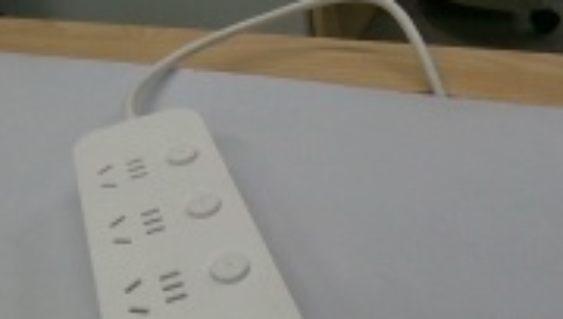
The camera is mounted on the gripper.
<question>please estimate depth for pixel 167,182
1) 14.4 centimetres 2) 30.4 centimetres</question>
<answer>2) 30.4 centimetres</answer>
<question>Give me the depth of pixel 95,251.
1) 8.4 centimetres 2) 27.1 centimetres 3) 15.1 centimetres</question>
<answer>2) 27.1 centimetres</answer>
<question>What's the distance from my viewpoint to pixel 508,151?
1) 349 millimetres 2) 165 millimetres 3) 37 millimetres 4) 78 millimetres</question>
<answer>1) 349 millimetres</answer>
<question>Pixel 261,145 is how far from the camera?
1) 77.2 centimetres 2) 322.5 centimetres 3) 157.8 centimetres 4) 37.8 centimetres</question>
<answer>4) 37.8 centimetres</answer>
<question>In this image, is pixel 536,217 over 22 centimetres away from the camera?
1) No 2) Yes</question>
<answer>2) Yes</answer>
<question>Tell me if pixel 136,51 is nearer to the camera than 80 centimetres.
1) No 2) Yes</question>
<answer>2) Yes</answer>
